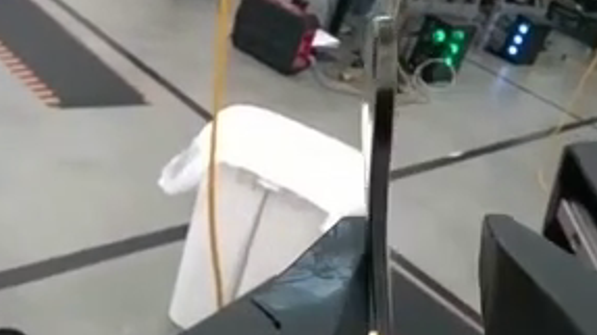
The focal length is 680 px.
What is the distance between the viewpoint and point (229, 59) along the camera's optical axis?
407.0cm

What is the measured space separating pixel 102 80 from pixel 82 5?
1.08m

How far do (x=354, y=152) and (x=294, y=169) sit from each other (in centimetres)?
24.3

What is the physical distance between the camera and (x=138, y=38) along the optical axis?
12.780 ft

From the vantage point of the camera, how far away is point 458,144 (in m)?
4.02

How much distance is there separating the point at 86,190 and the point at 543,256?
2.46 meters

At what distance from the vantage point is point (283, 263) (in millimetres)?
1723

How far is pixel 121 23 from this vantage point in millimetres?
4017

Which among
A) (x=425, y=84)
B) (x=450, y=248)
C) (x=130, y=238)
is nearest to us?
(x=130, y=238)

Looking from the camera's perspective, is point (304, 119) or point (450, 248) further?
point (304, 119)

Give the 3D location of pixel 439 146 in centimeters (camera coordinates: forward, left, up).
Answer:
(388.6, -82.8, 12.3)

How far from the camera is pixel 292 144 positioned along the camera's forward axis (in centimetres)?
180.6

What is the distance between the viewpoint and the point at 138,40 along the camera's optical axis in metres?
3.86

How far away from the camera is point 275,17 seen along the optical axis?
13.168 feet

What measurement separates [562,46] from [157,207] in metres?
4.74

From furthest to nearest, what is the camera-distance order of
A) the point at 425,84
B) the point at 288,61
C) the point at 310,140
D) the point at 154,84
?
the point at 425,84
the point at 288,61
the point at 154,84
the point at 310,140

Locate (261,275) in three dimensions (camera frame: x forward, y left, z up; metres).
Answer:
(1.770, 0.093, -0.277)

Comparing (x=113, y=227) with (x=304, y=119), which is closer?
(x=113, y=227)

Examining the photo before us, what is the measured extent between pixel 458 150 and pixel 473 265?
1.23 m

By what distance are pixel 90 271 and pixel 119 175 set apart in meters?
0.58

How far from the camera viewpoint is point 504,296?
0.288 feet

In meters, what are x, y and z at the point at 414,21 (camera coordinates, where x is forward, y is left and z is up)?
(4.818, -0.851, 1.060)
